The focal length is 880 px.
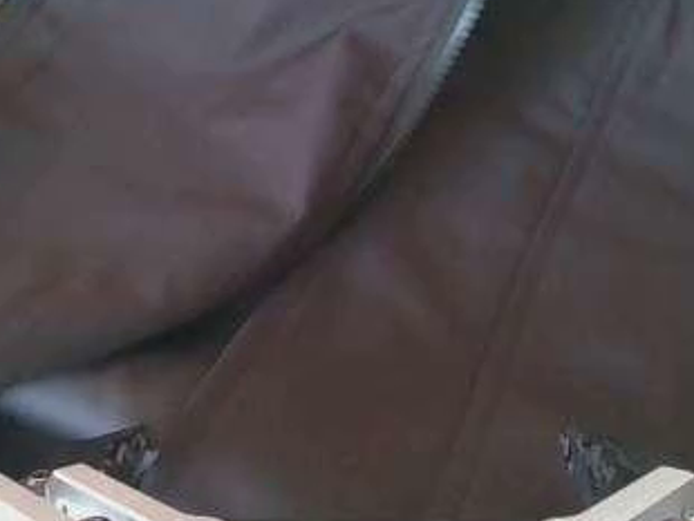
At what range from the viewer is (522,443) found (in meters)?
0.250

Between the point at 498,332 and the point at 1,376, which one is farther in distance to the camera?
the point at 498,332

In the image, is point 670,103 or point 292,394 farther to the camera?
point 670,103

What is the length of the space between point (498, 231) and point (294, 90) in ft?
0.280

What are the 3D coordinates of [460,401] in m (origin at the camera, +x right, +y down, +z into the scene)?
(0.032, 0.041, 0.256)

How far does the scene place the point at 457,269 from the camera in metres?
0.285

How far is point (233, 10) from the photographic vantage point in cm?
31.8

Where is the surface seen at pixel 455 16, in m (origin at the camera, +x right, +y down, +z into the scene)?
(0.037, -0.084, 0.302)

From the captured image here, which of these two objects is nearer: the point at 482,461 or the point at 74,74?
the point at 482,461

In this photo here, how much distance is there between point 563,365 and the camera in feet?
0.885

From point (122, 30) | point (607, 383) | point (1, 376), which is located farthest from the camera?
point (122, 30)

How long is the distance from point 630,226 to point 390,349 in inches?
4.01

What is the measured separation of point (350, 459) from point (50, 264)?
0.328 ft

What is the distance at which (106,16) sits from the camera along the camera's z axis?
1.054 feet

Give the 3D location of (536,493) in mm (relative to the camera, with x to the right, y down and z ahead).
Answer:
(51, 63, 241)

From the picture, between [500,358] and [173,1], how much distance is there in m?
0.179

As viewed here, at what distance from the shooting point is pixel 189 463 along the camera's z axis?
0.229 meters

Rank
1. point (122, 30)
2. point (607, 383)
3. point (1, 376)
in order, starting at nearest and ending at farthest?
1. point (1, 376)
2. point (607, 383)
3. point (122, 30)

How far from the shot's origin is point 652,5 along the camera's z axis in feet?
1.165

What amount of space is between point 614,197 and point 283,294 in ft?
0.412

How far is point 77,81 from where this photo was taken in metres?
0.299

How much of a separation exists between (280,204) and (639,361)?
121 millimetres

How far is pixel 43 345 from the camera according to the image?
0.228 metres
